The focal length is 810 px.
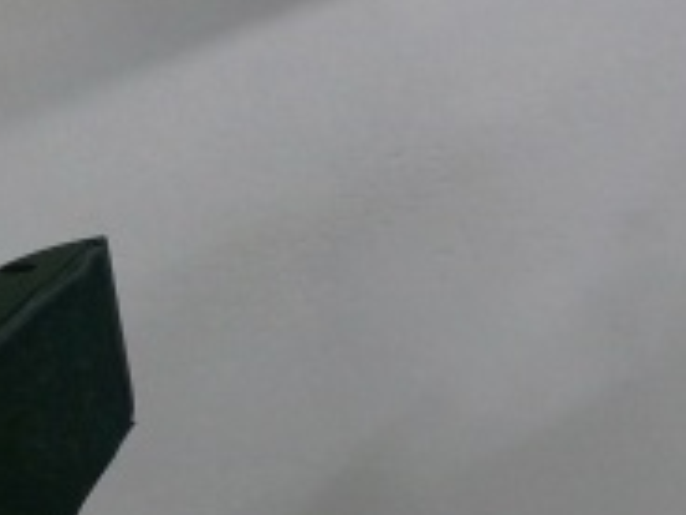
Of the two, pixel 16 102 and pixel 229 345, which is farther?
pixel 16 102

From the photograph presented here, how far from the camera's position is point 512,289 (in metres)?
0.153

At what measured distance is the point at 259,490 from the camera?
13.4cm

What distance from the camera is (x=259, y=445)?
13.9 centimetres

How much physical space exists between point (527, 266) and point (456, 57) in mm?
60

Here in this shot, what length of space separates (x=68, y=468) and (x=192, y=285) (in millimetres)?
74

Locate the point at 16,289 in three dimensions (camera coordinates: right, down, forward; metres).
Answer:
(-0.033, 0.003, 0.086)

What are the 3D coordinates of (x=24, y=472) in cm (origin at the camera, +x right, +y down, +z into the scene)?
(-3.0, 2.0, 7.8)

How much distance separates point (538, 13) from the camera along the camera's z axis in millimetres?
197

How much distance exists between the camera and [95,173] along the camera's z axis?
17.7 cm

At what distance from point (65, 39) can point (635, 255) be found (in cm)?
14.2

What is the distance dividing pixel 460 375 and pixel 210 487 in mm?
47

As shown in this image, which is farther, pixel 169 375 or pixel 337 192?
pixel 337 192

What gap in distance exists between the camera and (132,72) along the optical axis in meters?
0.194

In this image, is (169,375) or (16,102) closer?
(169,375)

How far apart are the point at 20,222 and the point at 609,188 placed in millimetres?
121

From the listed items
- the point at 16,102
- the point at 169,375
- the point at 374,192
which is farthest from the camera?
the point at 16,102

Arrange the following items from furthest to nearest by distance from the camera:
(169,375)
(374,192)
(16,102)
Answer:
(16,102), (374,192), (169,375)

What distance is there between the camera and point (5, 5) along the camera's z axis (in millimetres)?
211

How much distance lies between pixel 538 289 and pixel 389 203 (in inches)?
1.40

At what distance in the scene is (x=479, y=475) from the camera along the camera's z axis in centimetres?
13.2

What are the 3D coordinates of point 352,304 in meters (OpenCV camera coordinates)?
(0.002, 0.009, 0.153)

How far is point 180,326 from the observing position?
15.3 cm
